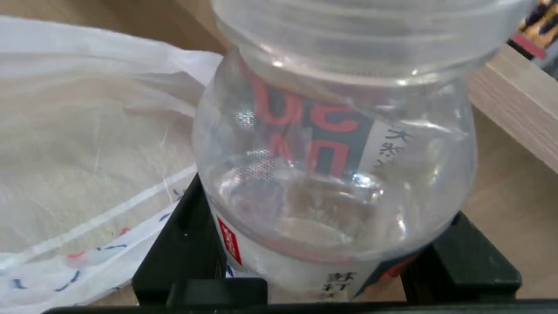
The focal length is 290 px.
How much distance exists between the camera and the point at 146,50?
0.882ft

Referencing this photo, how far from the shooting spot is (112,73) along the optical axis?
288 mm
